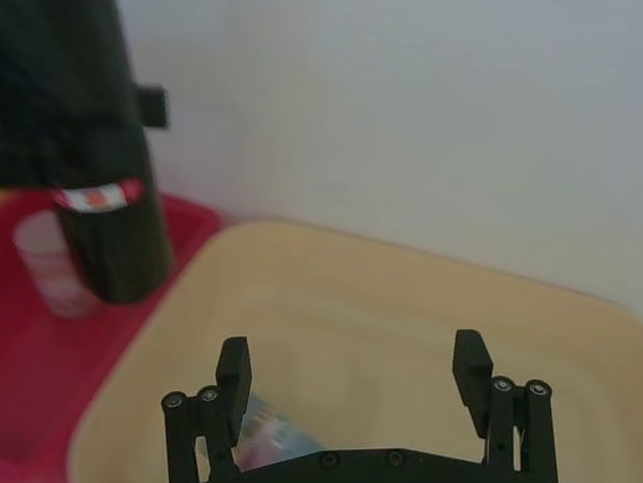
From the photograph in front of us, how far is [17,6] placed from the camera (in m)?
0.141

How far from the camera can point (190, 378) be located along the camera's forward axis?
37.6cm

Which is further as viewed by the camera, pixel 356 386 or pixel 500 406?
pixel 356 386

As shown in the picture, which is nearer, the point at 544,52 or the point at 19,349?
the point at 544,52

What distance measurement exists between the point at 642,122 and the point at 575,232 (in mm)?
89

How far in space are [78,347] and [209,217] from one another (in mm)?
145

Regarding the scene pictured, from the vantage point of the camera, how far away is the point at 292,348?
0.408 m

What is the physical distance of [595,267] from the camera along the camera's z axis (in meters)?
0.358

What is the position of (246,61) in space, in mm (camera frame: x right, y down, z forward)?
(-54, -129, 349)

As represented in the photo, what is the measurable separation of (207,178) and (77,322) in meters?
0.161

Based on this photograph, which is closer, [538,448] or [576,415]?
[538,448]

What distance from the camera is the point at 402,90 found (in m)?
0.327

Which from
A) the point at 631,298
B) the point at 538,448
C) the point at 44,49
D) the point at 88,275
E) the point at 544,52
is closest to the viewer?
the point at 538,448

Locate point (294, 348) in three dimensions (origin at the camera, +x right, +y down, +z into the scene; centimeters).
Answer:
(-2.2, 8.9, 40.8)

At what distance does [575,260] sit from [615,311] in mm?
47

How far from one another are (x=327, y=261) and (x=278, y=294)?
5.9 centimetres

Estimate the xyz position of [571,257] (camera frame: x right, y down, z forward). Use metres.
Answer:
(0.188, 0.012, 0.361)

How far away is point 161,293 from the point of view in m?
0.340

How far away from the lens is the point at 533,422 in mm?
129

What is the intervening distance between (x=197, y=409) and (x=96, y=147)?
10.2 cm

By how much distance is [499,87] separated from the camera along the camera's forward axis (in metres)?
0.304

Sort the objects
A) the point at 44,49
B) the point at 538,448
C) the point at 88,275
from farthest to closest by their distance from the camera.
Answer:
the point at 88,275
the point at 44,49
the point at 538,448

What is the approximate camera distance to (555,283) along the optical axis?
381mm
